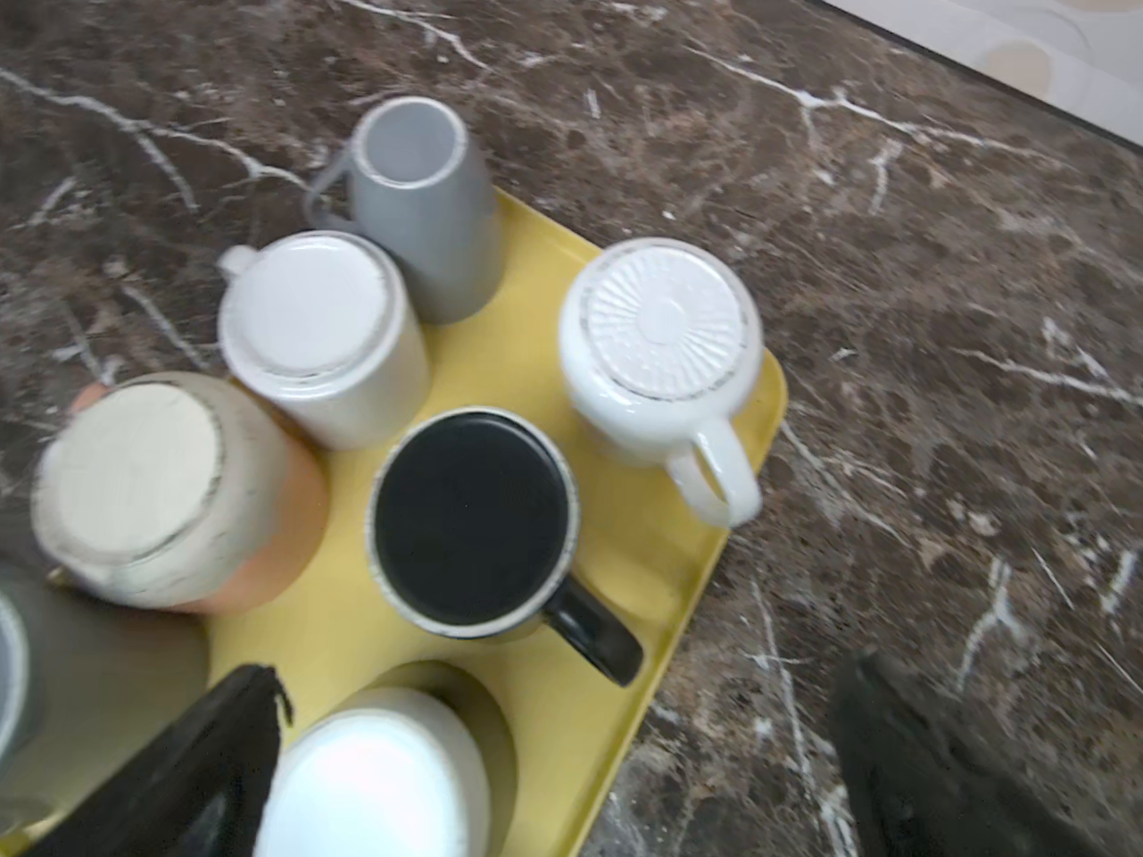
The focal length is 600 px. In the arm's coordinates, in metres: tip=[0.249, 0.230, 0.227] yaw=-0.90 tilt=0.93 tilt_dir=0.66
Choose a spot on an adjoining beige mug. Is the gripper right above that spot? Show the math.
Adjoining beige mug: at (178, 495)
Where the gripper would land: (542, 674)
Gap right in the picture ~ -0.136 m
Gap up in the picture ~ 0.058 m
Picture right, in the arm's axes = (cos(yaw), sin(yaw)) = (cos(-0.90), sin(-0.90)) = (0.622, -0.783)
Picture up, in the arm's axes = (-sin(yaw), cos(yaw)) = (0.783, 0.622)
Move = gap right * picture right + gap up * picture up = -0.136 * (0.622, -0.783) + 0.058 * (0.783, 0.622) = (-0.039, 0.143) m
Target = tip + move = (0.249, 0.230) + (-0.039, 0.143) = (0.210, 0.373) m
Length of the move = sqrt((-0.039)**2 + 0.143**2) = 0.148 m
Lined up (within 0.02 m)? 0.148 >= 0.02, so no
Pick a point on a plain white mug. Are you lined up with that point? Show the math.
Plain white mug: at (660, 339)
Where the gripper would land: (542, 674)
Gap right in the picture ~ 0.051 m
Gap up in the picture ~ 0.123 m
Picture right, in the arm's axes = (cos(yaw), sin(yaw)) = (cos(-0.90), sin(-0.90)) = (0.622, -0.783)
Picture up, in the arm's axes = (-sin(yaw), cos(yaw)) = (0.783, 0.622)
Move = gap right * picture right + gap up * picture up = 0.051 * (0.622, -0.783) + 0.123 * (0.783, 0.622) = (0.128, 0.037) m
Target = tip + move = (0.249, 0.230) + (0.128, 0.037) = (0.377, 0.267) m
Length of the move = sqrt(0.128**2 + 0.037**2) = 0.133 m
Lined up (within 0.02 m)? 0.133 >= 0.02, so no
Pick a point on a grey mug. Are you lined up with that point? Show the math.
Grey mug: at (423, 202)
Where the gripper would land: (542, 674)
Gap right in the picture ~ -0.056 m
Gap up in the picture ~ 0.185 m
Picture right, in the arm's axes = (cos(yaw), sin(yaw)) = (cos(-0.90), sin(-0.90)) = (0.622, -0.783)
Picture up, in the arm's axes = (-sin(yaw), cos(yaw)) = (0.783, 0.622)
Move = gap right * picture right + gap up * picture up = -0.056 * (0.622, -0.783) + 0.185 * (0.783, 0.622) = (0.110, 0.159) m
Target = tip + move = (0.249, 0.230) + (0.110, 0.159) = (0.359, 0.389) m
Length of the move = sqrt(0.110**2 + 0.159**2) = 0.193 m
Lined up (within 0.02 m)? 0.193 >= 0.02, so no
